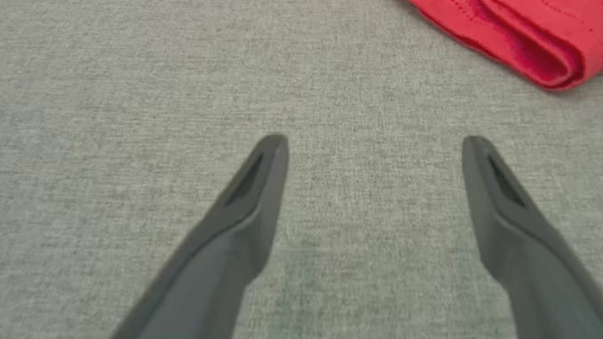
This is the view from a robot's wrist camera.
[request] Depth comparison between the spot at x=523, y=68 and the spot at x=597, y=272: which is farther?
[reply] the spot at x=523, y=68
[request] Which is closer: the spot at x=158, y=171, the spot at x=347, y=50?
[reply] the spot at x=158, y=171
[request] From this vantage point, how far off is the spot at x=496, y=259?
[reply] about 8.0 centimetres
[request] Depth reading at the spot at x=19, y=112?
[reply] about 17.4 centimetres
